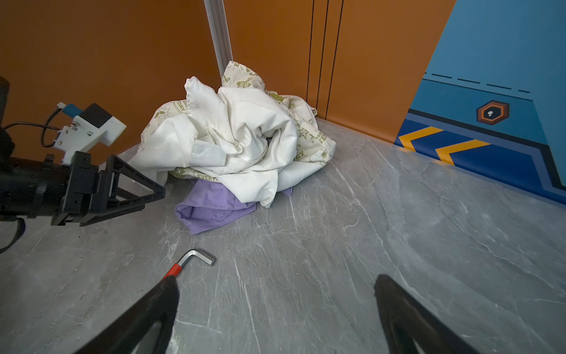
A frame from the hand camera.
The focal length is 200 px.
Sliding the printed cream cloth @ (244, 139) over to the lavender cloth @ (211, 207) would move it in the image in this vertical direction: down.
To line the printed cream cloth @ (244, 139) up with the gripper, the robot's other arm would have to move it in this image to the right.
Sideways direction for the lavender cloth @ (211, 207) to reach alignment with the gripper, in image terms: right.
